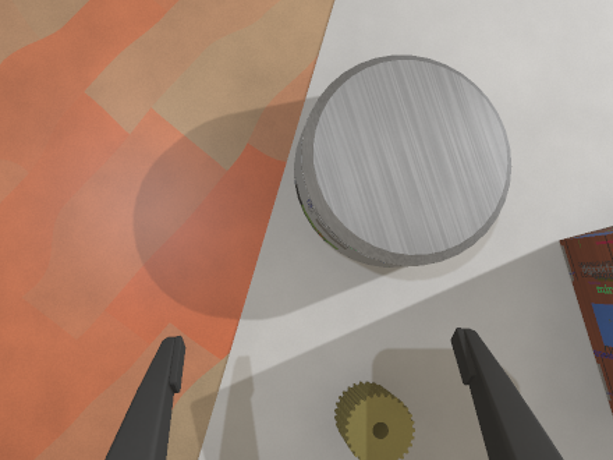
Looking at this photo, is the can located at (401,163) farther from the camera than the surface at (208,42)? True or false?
false
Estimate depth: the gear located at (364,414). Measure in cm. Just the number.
18.5
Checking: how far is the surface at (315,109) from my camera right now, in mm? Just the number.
184
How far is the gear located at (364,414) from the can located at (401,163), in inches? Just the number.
3.9
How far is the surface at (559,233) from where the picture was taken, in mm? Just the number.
228
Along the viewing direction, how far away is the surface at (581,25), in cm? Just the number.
24.1
